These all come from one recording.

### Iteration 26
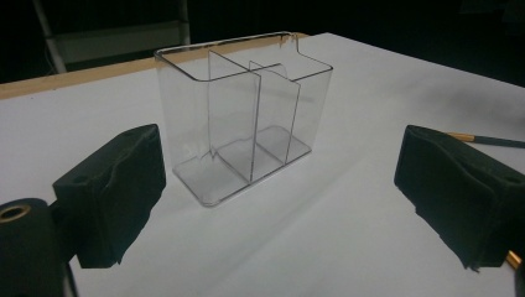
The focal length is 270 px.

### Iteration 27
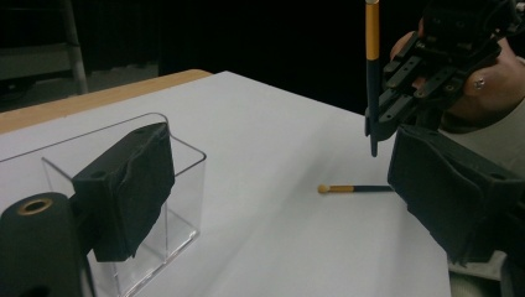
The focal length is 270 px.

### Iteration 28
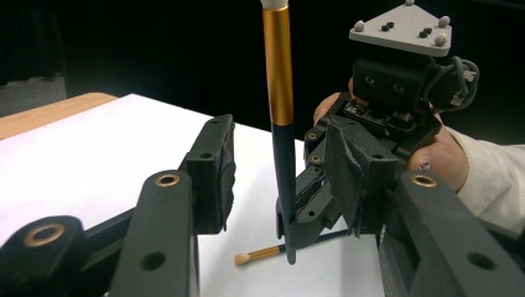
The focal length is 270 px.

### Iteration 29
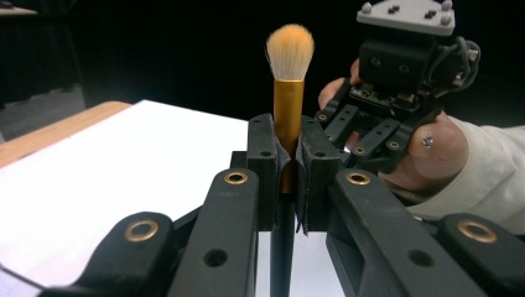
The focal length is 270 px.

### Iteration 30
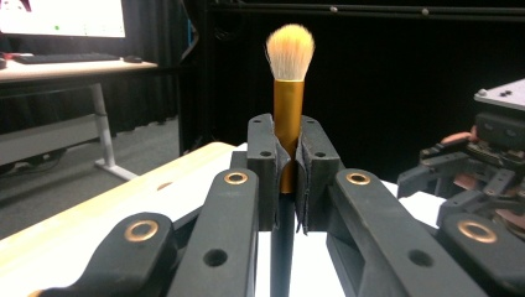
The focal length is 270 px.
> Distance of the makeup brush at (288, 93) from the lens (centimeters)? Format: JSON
{"result_cm": 9.7}
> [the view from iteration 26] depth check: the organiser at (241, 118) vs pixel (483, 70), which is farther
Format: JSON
{"result": "pixel (483, 70)"}
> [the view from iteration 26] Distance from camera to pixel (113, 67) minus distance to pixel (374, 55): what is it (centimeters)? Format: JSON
{"result_cm": -11.0}
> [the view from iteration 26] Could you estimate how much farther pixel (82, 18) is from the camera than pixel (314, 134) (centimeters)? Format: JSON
{"result_cm": 135.4}
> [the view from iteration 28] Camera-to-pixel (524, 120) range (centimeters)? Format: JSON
{"result_cm": 70.2}
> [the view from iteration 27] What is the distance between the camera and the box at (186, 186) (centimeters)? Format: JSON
{"result_cm": 19.6}
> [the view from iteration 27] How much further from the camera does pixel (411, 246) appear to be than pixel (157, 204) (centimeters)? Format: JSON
{"result_cm": 19.2}
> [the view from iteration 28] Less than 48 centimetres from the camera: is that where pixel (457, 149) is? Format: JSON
{"result": true}
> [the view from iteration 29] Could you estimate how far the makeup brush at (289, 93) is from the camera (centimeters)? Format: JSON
{"result_cm": 9.8}
